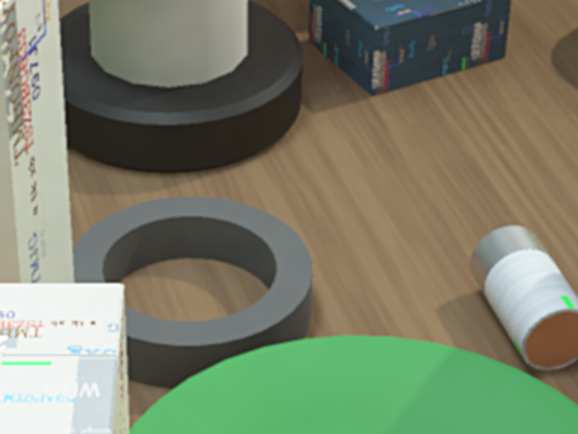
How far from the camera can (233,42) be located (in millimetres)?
871

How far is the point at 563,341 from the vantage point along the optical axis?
29.24 inches

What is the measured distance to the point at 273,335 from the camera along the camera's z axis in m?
0.74

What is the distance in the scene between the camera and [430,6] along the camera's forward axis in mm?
923

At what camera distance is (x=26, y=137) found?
64.1 cm

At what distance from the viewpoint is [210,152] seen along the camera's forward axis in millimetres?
859
